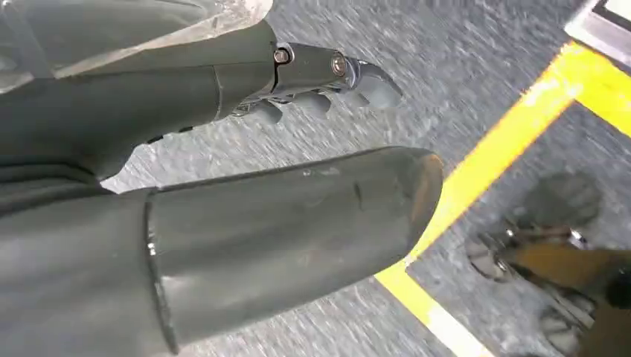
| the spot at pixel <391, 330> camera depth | 55.6cm |
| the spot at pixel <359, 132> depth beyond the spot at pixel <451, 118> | 6.9cm |
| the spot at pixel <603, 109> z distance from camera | 36.1cm |
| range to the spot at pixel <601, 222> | 37.8cm |
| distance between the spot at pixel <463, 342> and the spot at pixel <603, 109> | 37.2cm |
